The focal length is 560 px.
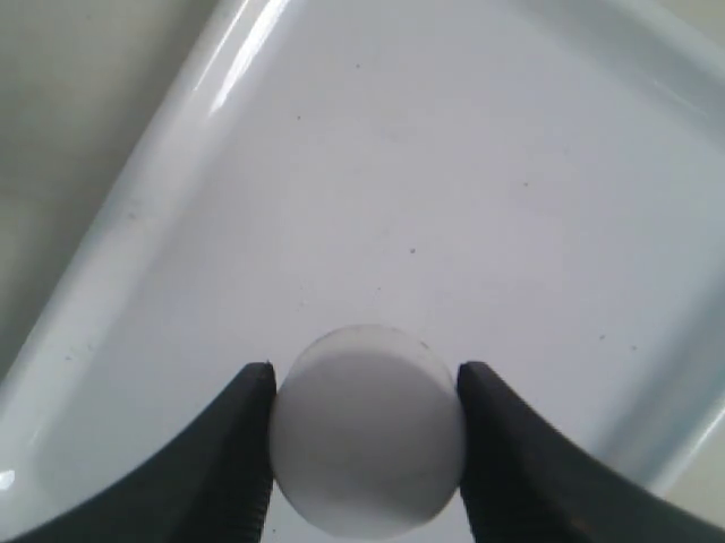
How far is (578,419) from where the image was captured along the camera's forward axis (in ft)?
0.302

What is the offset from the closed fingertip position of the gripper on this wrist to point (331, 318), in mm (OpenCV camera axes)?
(-11, -10, 68)

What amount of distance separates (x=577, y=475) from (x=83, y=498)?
69mm

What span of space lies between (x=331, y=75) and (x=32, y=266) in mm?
124

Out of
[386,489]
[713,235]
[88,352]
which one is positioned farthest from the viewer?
[88,352]

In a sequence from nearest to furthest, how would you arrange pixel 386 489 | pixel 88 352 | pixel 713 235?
1. pixel 386 489
2. pixel 713 235
3. pixel 88 352

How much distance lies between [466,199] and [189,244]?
0.094 m

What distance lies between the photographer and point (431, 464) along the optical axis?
4.08 inches

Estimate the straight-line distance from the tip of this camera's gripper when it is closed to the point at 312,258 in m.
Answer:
0.076

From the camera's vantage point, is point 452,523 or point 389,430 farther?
point 452,523

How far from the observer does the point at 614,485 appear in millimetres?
81

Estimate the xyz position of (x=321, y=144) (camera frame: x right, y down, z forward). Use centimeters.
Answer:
(-1.3, -3.5, 18.3)

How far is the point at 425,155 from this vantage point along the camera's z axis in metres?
0.181

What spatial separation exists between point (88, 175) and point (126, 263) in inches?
1.31

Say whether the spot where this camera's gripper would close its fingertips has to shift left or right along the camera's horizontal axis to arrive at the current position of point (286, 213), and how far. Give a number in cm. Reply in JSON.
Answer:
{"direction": "left", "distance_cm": 2.6}

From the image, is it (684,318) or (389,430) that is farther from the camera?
(684,318)

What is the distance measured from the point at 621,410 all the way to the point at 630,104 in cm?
9.8

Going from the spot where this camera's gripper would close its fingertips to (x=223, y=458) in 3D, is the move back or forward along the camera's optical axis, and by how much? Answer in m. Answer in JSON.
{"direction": "back", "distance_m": 0.030}

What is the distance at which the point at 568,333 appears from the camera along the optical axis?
183 millimetres

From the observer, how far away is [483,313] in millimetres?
185

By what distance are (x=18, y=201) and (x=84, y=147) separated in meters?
0.031

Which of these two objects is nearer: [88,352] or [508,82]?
[508,82]

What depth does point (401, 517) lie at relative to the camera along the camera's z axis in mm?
103

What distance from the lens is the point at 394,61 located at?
178 mm

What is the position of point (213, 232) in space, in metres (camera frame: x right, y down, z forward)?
(-0.050, -0.006, 0.189)

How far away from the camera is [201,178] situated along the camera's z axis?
0.614 feet

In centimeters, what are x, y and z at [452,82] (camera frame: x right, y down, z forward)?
(2.9, -5.3, 17.7)
